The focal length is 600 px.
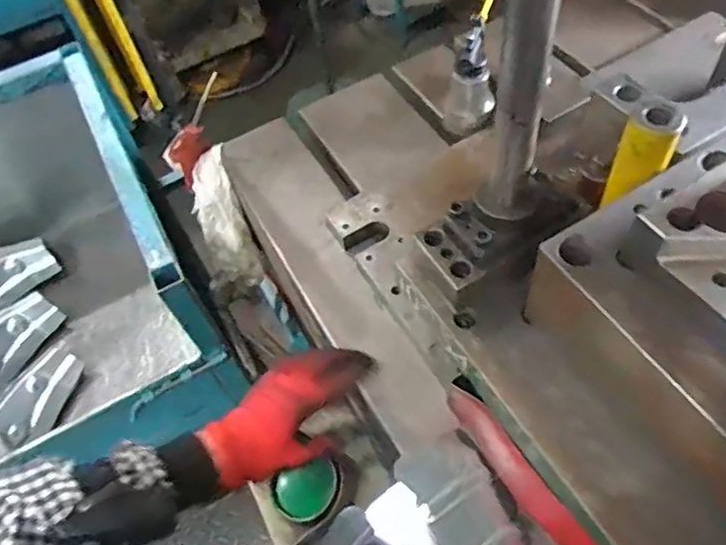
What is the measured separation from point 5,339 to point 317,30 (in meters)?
2.020

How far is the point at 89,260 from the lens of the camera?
128.5 cm

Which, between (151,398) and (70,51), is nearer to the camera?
(151,398)

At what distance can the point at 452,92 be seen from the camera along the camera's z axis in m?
0.794

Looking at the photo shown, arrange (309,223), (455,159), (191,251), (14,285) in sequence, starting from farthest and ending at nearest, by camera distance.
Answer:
(191,251) → (14,285) → (309,223) → (455,159)

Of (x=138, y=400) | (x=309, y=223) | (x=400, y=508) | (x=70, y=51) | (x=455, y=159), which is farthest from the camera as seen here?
(x=70, y=51)

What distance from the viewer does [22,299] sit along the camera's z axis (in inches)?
47.62

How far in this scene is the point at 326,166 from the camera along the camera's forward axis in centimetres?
83.7

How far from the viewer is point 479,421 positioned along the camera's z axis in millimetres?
544

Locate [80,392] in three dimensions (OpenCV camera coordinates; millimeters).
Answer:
(-533, 225, 1153)

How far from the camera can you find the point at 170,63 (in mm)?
2469

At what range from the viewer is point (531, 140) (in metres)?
0.440

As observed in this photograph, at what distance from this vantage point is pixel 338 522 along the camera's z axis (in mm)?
583

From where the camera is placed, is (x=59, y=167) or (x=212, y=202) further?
(x=59, y=167)

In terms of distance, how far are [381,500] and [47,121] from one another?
1072mm

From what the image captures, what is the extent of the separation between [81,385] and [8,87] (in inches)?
22.73

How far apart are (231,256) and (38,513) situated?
0.570 meters

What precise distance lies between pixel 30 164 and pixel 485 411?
1138 mm

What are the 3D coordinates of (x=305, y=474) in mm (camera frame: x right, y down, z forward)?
(-63, 224, 679)

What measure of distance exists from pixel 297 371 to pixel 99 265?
0.894 metres

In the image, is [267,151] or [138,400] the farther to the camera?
[138,400]

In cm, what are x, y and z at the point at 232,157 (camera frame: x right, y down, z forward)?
(-18.7, -16.6, 86.1)

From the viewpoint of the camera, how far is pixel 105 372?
1183 mm
